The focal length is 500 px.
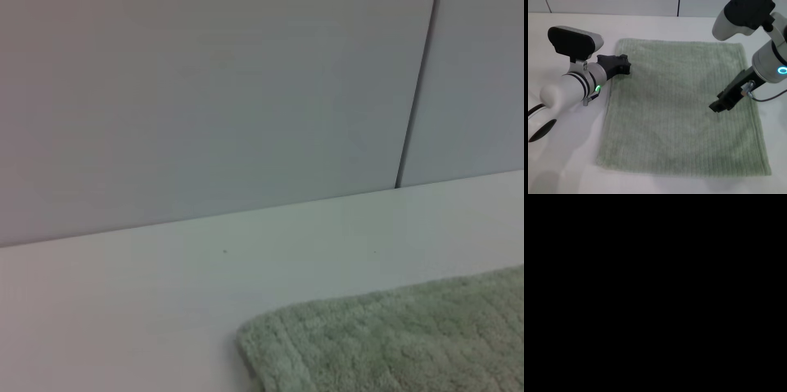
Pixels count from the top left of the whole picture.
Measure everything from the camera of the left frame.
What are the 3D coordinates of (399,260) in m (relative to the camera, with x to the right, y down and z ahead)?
(0.088, 0.039, 0.311)

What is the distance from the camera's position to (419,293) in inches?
10.49

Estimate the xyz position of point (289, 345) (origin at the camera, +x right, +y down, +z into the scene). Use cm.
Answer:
(1.5, 6.8, 22.9)

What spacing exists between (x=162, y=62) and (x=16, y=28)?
7.5cm

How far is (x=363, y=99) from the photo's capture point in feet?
1.118

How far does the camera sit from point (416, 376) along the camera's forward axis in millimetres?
215

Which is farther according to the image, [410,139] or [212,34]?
[410,139]

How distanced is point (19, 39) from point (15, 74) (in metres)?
0.018

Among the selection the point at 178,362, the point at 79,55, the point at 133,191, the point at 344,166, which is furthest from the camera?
the point at 344,166

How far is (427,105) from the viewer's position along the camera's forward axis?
1.183 ft

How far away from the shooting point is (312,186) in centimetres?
36.6

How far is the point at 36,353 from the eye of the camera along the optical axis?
0.240 meters

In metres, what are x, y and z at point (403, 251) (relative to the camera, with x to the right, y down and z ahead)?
(0.094, 0.034, 0.320)

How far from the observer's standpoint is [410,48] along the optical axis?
1.087 feet

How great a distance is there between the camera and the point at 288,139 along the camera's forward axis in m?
0.339

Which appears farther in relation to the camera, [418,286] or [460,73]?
[460,73]

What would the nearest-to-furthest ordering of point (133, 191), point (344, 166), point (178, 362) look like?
point (178, 362) → point (133, 191) → point (344, 166)

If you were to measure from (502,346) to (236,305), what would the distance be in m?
0.131

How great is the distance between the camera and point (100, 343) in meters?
0.247

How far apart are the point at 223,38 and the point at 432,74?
15.2cm

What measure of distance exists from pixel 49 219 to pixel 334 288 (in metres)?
0.181

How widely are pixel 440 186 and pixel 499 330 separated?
0.571 feet
